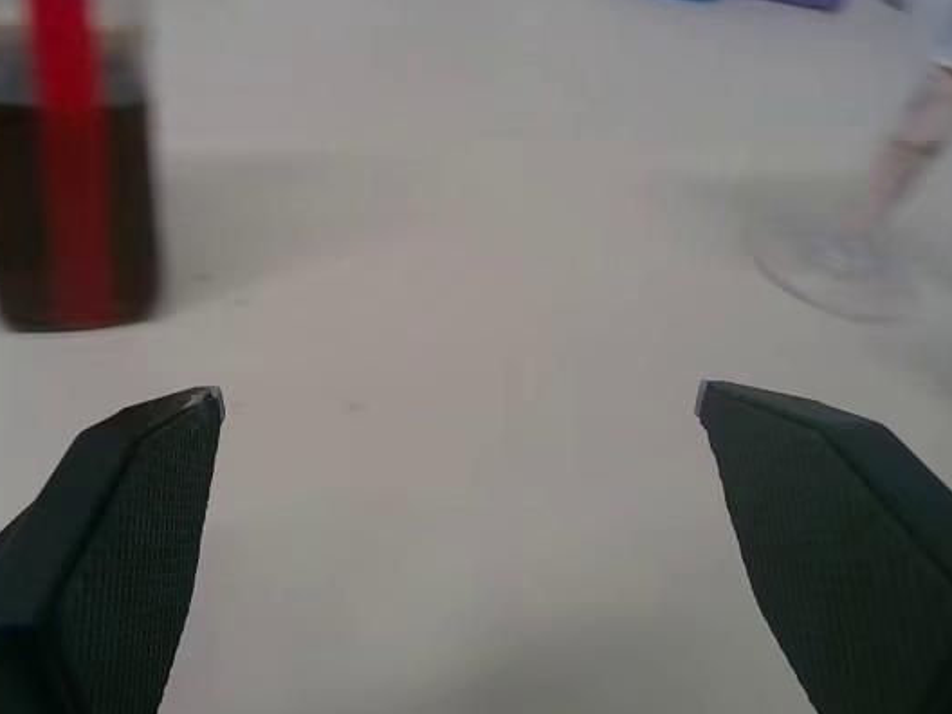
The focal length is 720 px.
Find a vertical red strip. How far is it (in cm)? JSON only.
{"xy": [65, 58], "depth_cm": 15.4}
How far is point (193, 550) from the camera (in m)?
0.089
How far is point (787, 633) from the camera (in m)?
0.079
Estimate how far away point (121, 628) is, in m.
0.067
